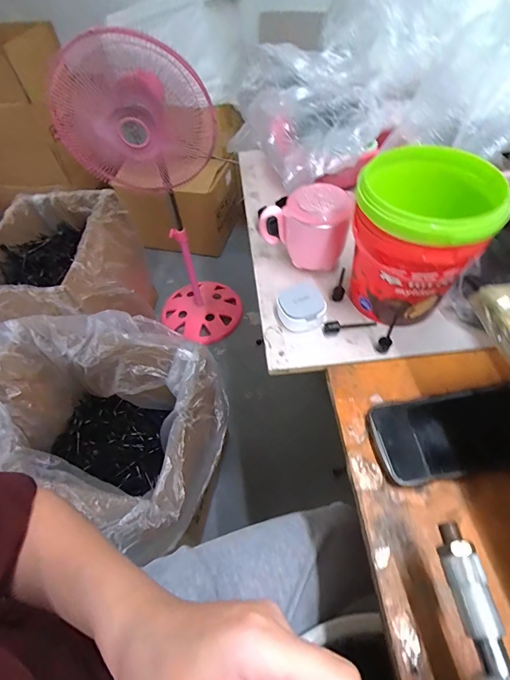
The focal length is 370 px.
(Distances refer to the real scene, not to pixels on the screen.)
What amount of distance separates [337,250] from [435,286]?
0.13 meters

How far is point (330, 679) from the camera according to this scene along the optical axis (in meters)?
0.15

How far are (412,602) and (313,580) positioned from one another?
18.1cm

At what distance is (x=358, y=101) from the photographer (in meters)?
0.54

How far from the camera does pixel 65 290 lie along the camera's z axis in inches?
34.61

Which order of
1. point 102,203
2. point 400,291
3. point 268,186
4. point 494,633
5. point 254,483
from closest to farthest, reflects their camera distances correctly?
point 494,633
point 400,291
point 268,186
point 102,203
point 254,483

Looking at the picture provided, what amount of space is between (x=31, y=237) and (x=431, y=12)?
3.711 feet

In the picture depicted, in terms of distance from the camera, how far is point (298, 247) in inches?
18.89

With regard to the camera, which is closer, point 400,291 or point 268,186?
point 400,291

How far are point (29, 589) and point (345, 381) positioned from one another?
1.035 ft

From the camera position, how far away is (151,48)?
839mm

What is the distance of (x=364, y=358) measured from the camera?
415mm

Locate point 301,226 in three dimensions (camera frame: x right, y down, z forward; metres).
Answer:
(0.058, -0.140, 0.456)

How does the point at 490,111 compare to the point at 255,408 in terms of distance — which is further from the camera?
the point at 255,408

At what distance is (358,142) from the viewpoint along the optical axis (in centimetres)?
48.3

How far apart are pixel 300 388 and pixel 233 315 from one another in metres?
0.38

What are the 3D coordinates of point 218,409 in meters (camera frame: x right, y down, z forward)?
(-0.072, 0.136, 0.719)

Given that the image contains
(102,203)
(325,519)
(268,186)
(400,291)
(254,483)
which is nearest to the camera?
(400,291)

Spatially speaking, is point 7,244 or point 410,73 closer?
point 410,73

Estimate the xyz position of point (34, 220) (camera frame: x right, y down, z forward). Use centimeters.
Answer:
(-65.9, -35.7, 110.1)

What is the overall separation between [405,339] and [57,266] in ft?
3.29

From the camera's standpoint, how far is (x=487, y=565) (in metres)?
0.29

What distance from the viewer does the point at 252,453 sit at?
1.19m
